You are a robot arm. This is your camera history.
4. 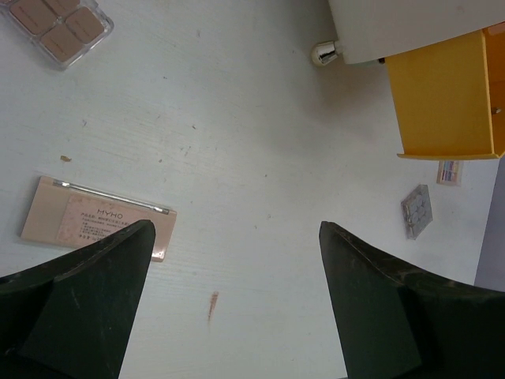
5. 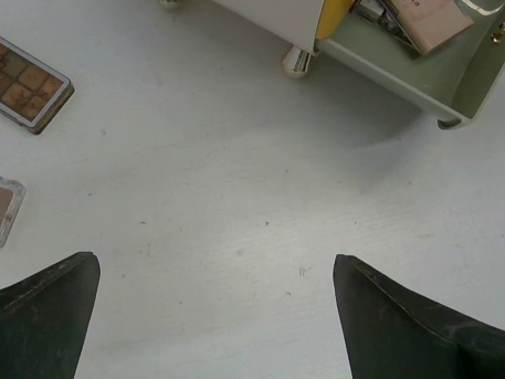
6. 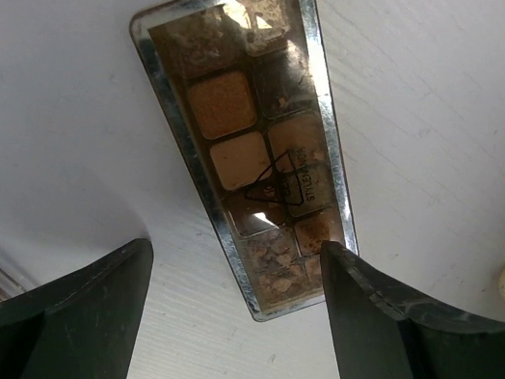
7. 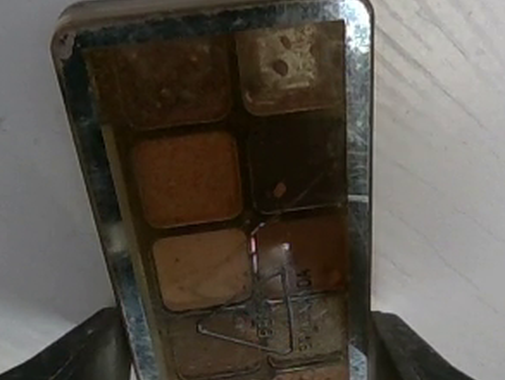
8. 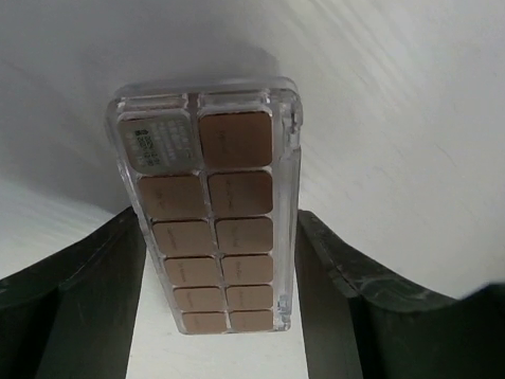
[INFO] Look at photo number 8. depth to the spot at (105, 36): 98 mm.
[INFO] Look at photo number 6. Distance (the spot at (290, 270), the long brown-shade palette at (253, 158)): 54 mm.
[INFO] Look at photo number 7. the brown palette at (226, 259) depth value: 128 mm.
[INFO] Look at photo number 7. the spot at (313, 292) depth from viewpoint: 134 mm.
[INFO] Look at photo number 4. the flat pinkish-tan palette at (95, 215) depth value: 232 mm.
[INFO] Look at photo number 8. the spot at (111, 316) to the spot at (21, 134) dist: 56 mm.
